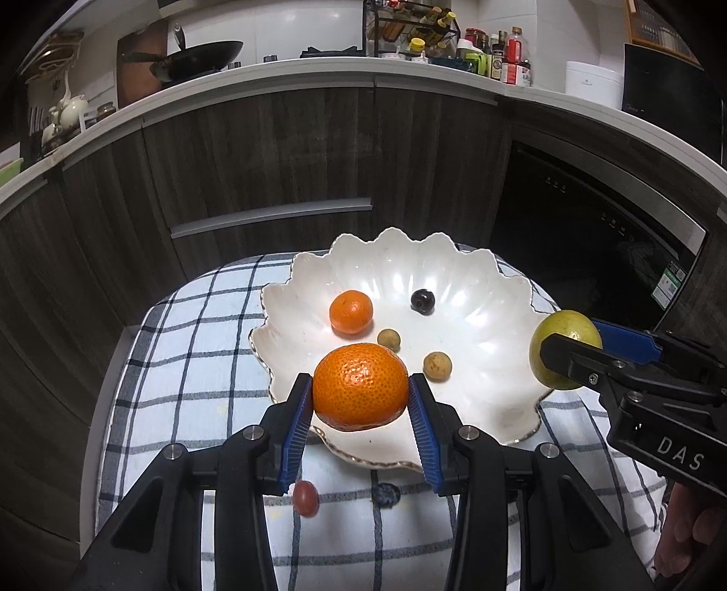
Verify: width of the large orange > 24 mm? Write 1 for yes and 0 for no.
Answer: 1
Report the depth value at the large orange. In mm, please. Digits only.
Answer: 104
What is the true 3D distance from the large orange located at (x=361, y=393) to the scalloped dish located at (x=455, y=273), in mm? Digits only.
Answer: 261
